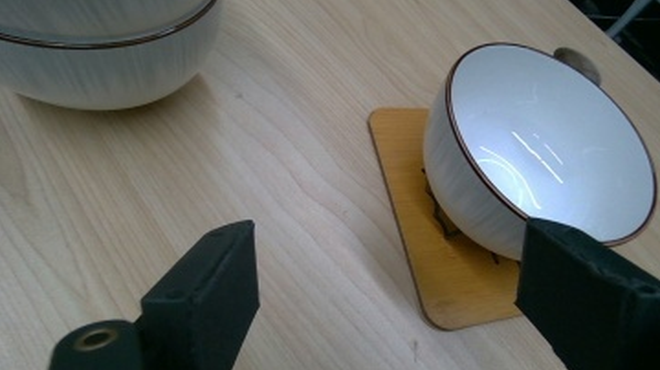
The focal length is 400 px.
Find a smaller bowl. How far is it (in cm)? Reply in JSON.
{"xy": [558, 138], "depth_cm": 22.8}
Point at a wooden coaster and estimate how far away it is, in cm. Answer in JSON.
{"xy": [466, 277], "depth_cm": 21.1}
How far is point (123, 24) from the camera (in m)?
0.14
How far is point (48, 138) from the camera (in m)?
0.18
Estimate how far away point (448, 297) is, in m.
0.20
